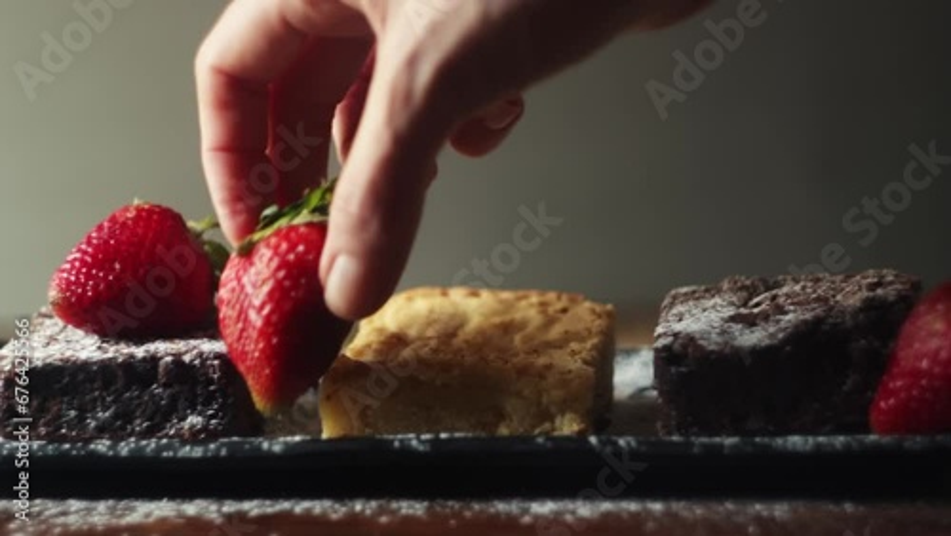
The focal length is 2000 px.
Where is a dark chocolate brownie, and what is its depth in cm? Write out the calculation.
Position in the image: (776, 352)
Edges: (655, 381), (908, 312)
Apparent size = √((908 - 655)² + (381 - 312)²) = 262 px
True size ≈ 5.6 cm
Depth = focal length · true size / apparent size = 2000 · 5.6 / 262 = 42.7 cm
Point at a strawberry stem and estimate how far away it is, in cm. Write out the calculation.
Position in the image: (291, 215)
Edges: (238, 246), (335, 185)
Apparent size = √((335 - 238)² + (246 - 185)²) = 115 px
True size ≈ 2.4 cm
Depth = focal length · true size / apparent size = 2000 · 2.4 / 115 = 41.7 cm
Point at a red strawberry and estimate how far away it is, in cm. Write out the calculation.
Position in the image: (280, 305)
Edges: (272, 413), (288, 208)
Apparent size = √((288 - 272)² + (413 - 208)²) = 206 px
True size ≈ 4.3 cm
Depth = focal length · true size / apparent size = 2000 · 4.3 / 206 = 41.7 cm
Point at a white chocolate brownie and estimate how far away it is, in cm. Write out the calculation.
Position in the image: (472, 367)
Edges: (320, 386), (613, 352)
Apparent size = √((613 - 320)² + (386 - 352)²) = 295 px
True size ≈ 6.5 cm
Depth = focal length · true size / apparent size = 2000 · 6.5 / 295 = 44.1 cm
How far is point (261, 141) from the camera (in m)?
0.476
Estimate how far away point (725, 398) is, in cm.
42.5
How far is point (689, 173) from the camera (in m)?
0.581
